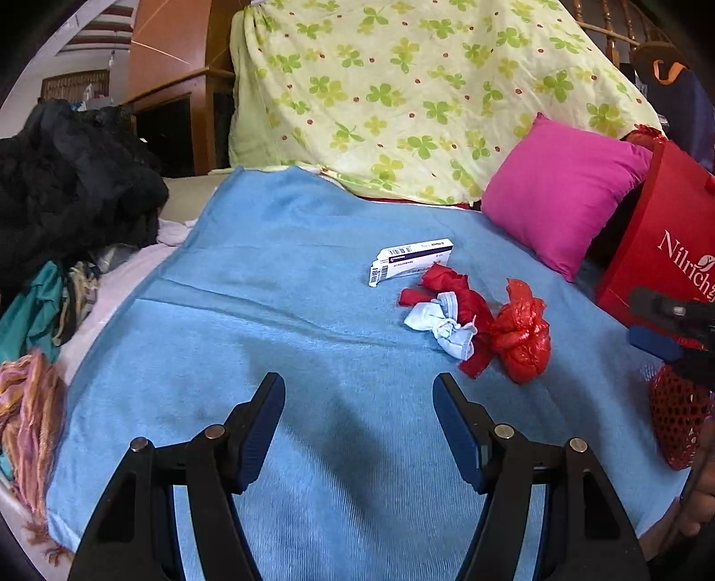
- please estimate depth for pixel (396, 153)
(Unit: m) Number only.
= 0.778
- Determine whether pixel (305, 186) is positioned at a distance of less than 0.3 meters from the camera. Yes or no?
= no
